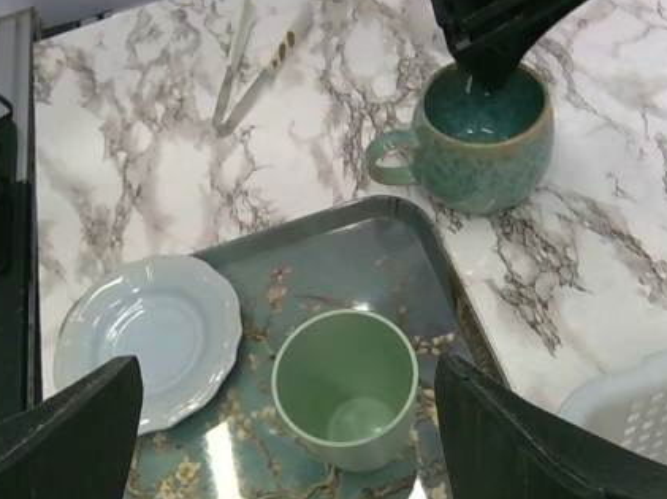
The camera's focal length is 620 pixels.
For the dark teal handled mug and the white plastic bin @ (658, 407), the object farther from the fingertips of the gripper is the dark teal handled mug.
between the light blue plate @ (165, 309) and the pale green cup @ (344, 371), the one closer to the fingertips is the pale green cup.
